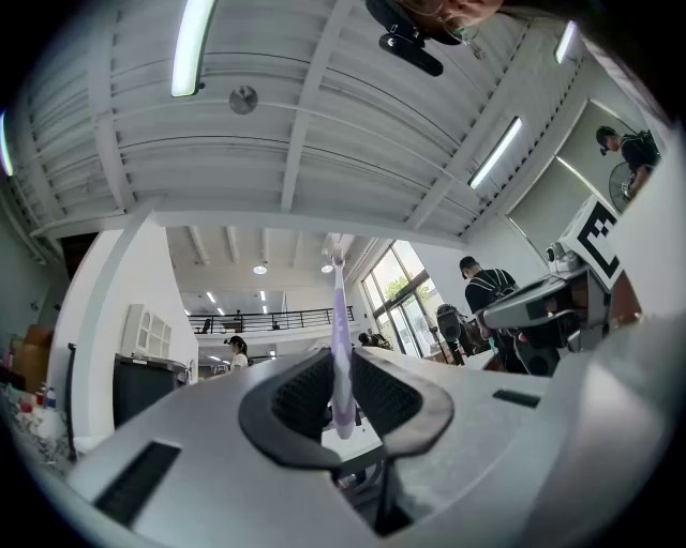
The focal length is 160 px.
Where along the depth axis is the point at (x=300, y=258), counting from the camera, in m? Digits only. 7.384
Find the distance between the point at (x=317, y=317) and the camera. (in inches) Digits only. 288.6
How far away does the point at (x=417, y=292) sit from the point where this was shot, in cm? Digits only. 497.4
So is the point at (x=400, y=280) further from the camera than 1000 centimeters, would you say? No.
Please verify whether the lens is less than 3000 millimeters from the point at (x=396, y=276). No.
